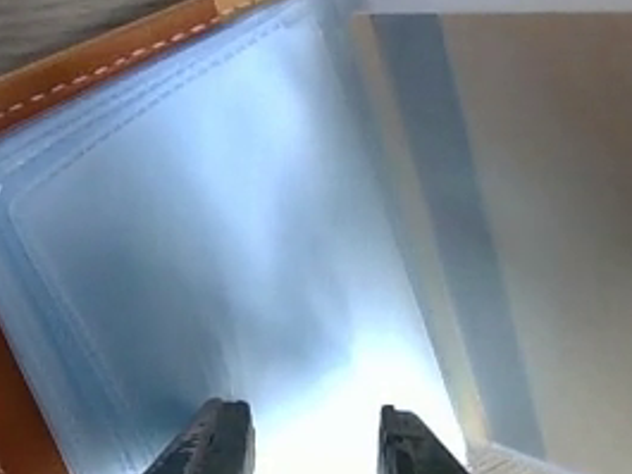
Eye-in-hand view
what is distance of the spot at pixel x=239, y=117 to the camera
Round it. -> About 14 centimeters.
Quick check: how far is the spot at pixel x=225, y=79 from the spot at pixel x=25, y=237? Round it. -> About 4 centimeters.
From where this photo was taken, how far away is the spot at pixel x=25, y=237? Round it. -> About 12 centimeters.
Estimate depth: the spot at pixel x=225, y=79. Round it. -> About 14 centimeters.
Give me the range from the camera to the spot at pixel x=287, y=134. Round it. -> About 14 centimeters.
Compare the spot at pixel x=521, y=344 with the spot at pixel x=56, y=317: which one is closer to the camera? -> The spot at pixel x=56, y=317.
